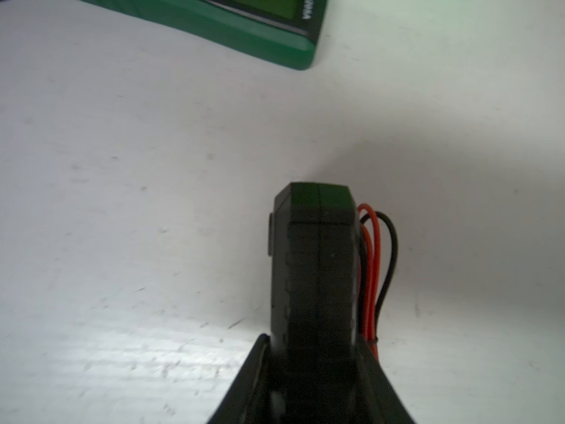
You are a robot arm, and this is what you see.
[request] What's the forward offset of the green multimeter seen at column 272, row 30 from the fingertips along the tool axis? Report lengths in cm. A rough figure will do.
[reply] Something like 10 centimeters.
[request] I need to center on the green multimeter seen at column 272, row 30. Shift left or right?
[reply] My answer: left.
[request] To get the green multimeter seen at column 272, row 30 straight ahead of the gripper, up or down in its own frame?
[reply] Shift up.
